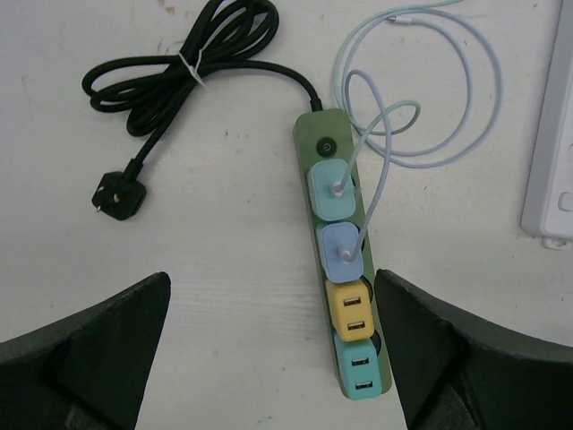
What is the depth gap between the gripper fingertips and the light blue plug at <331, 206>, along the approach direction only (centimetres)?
9.0cm
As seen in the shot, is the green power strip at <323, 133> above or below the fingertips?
Above
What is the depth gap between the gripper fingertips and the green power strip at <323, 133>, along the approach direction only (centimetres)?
16.2cm
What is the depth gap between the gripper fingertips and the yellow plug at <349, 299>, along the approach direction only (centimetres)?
4.2cm
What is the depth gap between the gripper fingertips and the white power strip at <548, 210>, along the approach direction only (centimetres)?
12.2cm
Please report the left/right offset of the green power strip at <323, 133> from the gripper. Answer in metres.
0.035m to the right
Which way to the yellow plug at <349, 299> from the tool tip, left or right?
Right
